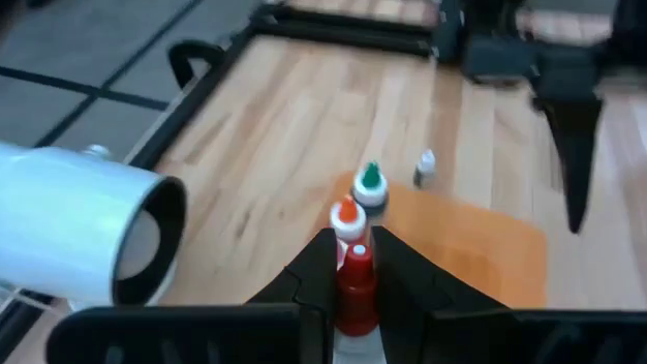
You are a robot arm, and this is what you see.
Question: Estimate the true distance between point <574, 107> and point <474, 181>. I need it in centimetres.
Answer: 23cm

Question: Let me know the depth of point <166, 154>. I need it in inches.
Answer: 17in

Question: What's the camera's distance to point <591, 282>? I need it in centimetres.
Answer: 31cm

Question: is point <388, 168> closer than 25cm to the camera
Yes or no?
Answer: No

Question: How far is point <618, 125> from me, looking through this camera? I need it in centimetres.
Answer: 43cm

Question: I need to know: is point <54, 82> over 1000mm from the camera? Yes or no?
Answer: Yes

